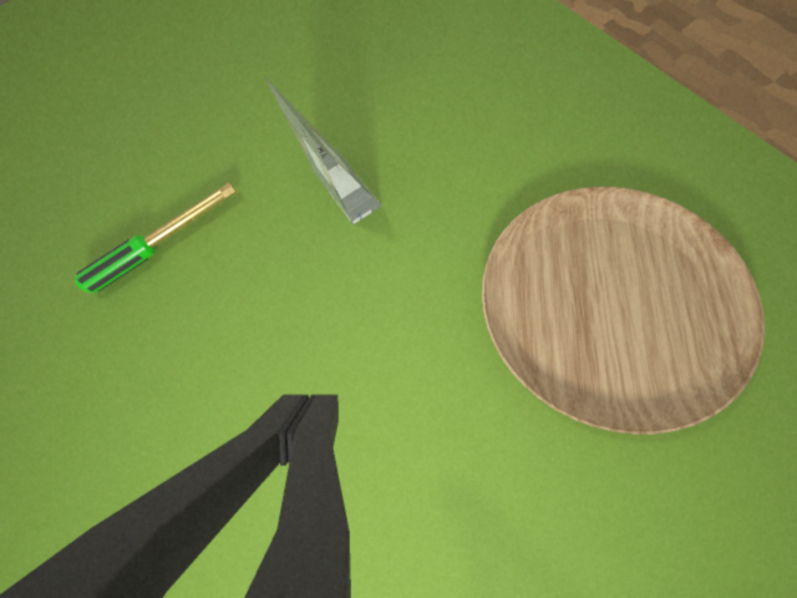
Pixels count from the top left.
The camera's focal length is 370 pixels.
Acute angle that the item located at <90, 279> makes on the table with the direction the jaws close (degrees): 36 deg
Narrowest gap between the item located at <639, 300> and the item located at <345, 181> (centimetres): 9.5 centimeters
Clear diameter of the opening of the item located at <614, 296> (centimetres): 15.9 centimeters
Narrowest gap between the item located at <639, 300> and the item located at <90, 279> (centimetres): 21.1 centimeters
